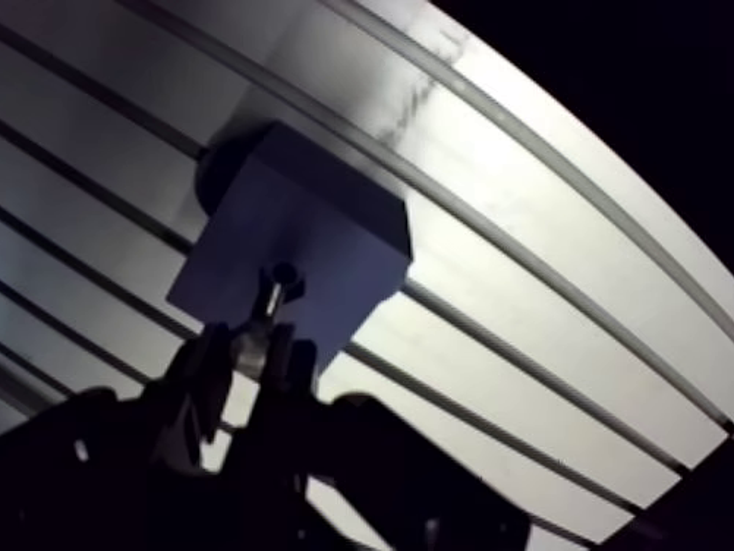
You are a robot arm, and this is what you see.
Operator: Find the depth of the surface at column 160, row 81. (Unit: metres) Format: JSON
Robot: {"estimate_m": 0.25}
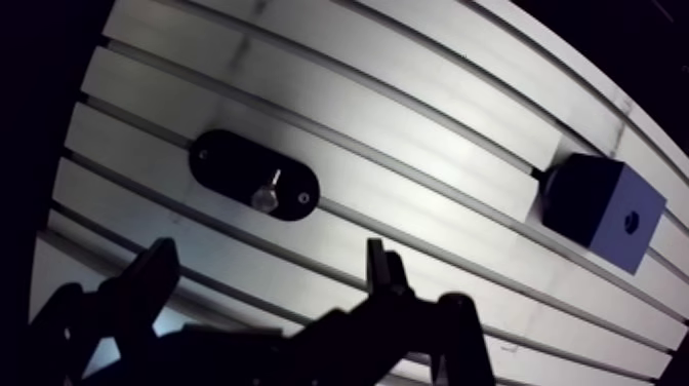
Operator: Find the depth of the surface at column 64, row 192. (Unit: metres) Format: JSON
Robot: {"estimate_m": 0.28}
